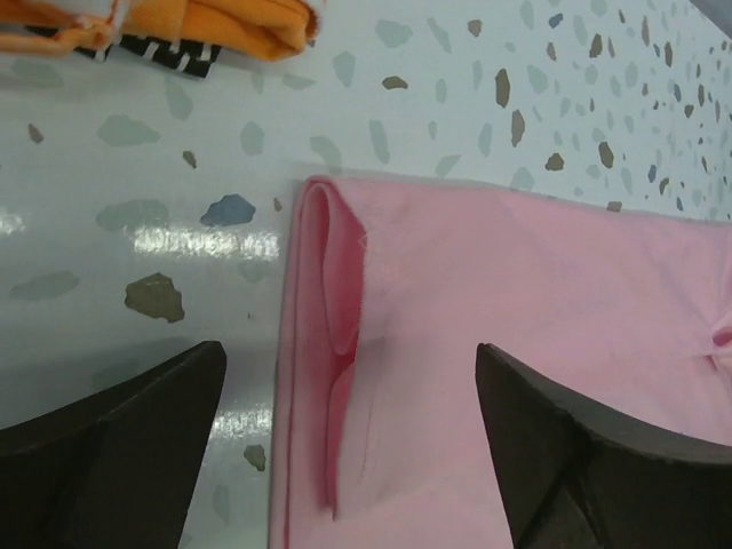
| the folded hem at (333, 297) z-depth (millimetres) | 183 |
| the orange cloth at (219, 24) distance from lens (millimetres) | 135 |
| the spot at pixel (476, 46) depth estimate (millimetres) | 227 |
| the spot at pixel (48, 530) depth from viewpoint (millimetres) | 69 |
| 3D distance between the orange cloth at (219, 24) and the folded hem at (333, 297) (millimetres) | 103 |
